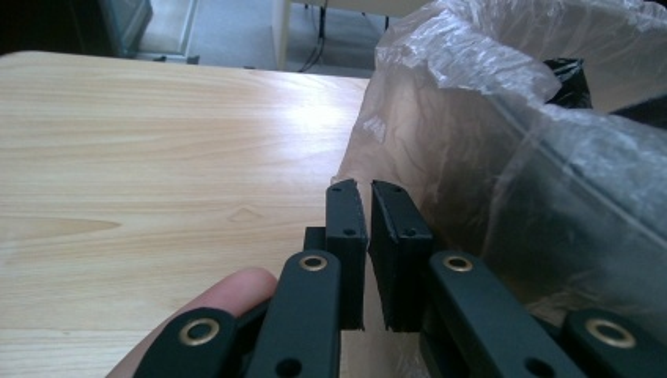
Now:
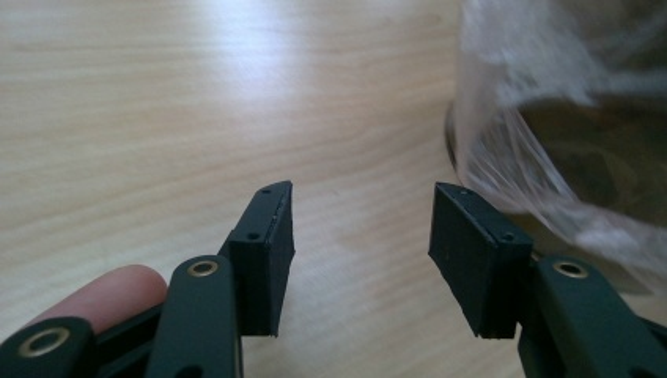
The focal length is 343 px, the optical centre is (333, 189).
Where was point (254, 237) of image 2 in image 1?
on the gripper
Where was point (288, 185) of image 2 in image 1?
on the gripper
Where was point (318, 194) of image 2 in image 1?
out of view
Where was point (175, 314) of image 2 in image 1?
on the gripper
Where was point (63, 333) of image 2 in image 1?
on the gripper
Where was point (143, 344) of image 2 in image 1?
on the gripper
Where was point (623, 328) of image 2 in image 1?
on the gripper
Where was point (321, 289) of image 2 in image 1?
out of view
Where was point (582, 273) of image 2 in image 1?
on the gripper
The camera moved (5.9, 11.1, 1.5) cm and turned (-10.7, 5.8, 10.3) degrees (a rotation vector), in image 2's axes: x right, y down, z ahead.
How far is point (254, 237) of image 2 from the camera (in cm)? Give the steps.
Same point in image 1: it moves with the camera, so can't triangulate
Estimated depth ≈ 7.5 cm
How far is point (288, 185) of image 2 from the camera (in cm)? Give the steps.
Same point in image 1: it moves with the camera, so can't triangulate
Estimated depth ≈ 10.0 cm
